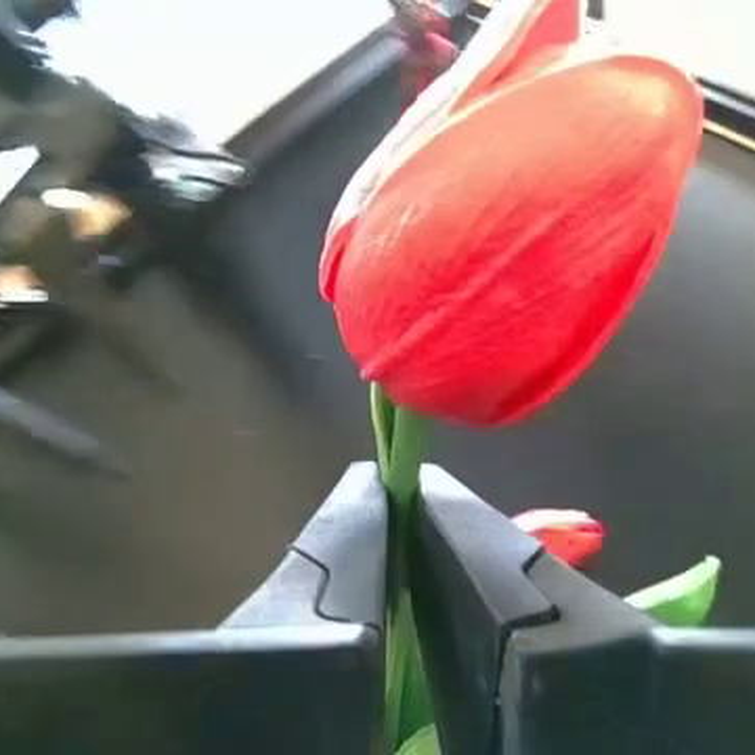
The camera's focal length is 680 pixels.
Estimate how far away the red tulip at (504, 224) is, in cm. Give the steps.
Real size ≈ 4.6 cm
Endpoints: (388, 393), (621, 54)
Size in the image = √((621 - 388)² + (393 - 54)²) = 411 px
Distance from the camera = focal length · real size / size in the image = 680 · 4.6 / 411 = 7.6 cm
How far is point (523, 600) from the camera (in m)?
0.064
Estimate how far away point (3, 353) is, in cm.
66.9
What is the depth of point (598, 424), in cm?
40.6
